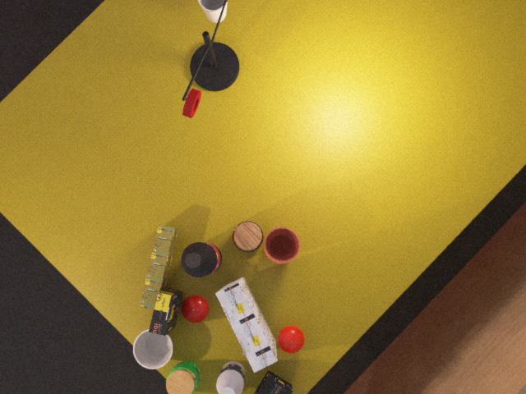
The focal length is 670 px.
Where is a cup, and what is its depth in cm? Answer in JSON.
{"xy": [282, 245], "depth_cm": 162.5}
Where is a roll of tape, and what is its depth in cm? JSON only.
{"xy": [191, 103], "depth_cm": 146.1}
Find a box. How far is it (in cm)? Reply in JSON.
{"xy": [159, 265], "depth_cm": 154.4}
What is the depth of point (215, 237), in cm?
163.1
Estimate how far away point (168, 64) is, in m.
1.666
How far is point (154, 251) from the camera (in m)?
1.546
